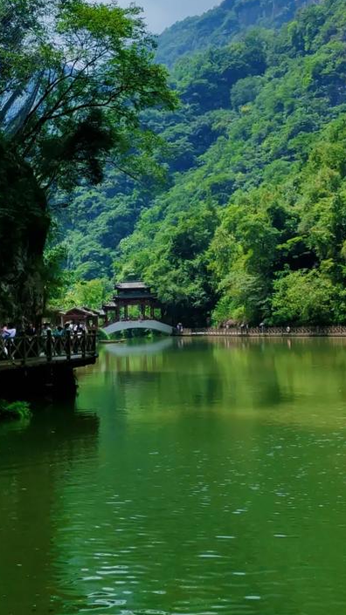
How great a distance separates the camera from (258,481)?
1397cm

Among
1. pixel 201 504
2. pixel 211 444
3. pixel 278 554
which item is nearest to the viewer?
pixel 278 554

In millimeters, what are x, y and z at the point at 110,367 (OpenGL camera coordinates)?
(-3774, -3537, -50430)

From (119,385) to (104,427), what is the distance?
1434 cm

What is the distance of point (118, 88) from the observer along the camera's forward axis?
3144 cm

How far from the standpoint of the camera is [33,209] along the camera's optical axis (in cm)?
2991

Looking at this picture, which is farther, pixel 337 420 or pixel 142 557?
pixel 337 420

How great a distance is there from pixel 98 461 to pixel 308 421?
641 centimetres

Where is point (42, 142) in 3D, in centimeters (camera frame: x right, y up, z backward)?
(-531, 670, -3276)

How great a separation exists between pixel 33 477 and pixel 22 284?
53.0 feet

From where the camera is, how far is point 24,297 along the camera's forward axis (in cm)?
3050

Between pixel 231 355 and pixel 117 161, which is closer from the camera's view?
pixel 117 161

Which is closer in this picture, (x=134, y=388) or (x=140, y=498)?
(x=140, y=498)

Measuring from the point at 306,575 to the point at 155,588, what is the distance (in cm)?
161

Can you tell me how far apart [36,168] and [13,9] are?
656 centimetres

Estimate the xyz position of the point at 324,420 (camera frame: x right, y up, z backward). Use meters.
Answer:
(3.70, -2.72, -20.68)

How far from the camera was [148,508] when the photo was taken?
40.8ft

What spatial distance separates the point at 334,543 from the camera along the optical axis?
408 inches

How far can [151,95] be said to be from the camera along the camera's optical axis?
32.0 meters

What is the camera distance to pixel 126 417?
23.9 m

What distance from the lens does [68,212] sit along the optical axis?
43204mm

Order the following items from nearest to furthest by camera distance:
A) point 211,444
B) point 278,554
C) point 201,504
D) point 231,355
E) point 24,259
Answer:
point 278,554 → point 201,504 → point 211,444 → point 24,259 → point 231,355

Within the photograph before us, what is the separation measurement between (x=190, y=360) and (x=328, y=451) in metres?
34.9
